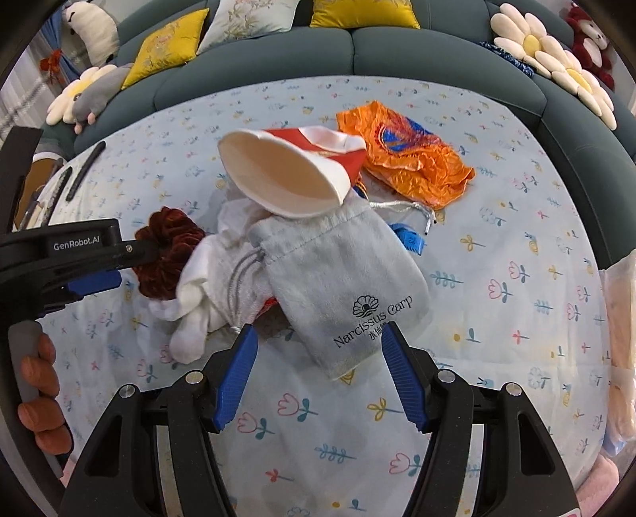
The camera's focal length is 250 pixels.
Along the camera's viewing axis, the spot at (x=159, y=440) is 12.1cm out.
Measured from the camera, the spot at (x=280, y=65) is 53.1cm away.
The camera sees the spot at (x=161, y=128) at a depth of 29.0cm.
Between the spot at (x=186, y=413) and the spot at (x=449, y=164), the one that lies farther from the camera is the spot at (x=449, y=164).
